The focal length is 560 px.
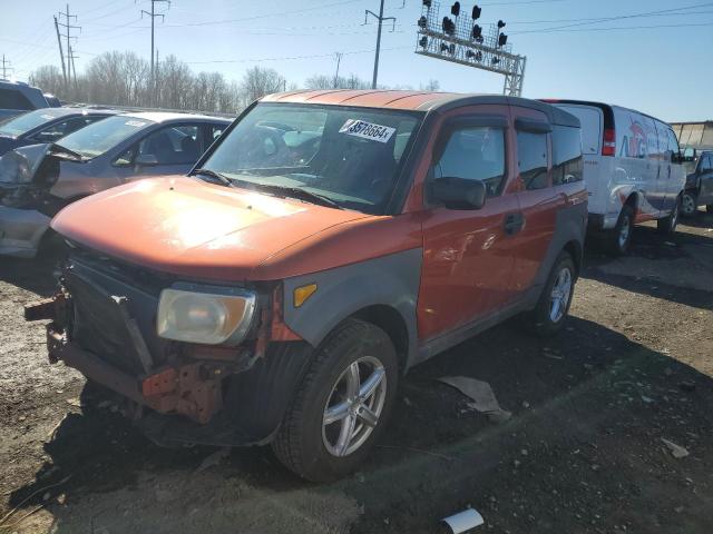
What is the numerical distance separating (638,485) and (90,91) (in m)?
74.7

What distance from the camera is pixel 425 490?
2.82m

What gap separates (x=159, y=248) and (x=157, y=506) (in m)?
1.18

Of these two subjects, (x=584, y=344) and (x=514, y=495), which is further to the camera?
(x=584, y=344)

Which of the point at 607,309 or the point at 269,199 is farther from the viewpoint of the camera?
the point at 607,309

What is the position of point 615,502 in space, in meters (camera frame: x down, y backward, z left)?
(1.21, -2.88, -1.33)

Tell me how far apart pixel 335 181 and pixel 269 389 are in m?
1.30

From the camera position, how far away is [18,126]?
27.4 ft

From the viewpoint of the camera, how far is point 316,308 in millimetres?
2441

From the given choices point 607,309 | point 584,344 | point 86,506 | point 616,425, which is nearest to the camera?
point 86,506

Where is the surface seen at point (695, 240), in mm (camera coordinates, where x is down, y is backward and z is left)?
(-537, -11461, -6961)

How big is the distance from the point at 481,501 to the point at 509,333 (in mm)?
2551

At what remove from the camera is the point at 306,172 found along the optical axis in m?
3.28

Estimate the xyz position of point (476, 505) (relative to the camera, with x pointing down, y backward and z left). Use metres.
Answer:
(1.18, -2.75, -0.59)

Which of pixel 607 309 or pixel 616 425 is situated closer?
pixel 616 425

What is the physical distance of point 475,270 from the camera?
354 centimetres

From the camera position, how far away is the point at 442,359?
441 centimetres

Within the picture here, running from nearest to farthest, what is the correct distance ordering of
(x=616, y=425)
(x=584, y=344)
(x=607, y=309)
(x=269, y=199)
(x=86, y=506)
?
(x=86, y=506) < (x=269, y=199) < (x=616, y=425) < (x=584, y=344) < (x=607, y=309)

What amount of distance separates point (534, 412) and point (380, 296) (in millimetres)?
1674

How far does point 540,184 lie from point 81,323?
3356 millimetres

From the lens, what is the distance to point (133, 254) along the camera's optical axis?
241 centimetres

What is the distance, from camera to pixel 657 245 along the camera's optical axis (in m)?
10.6

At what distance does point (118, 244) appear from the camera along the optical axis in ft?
8.23
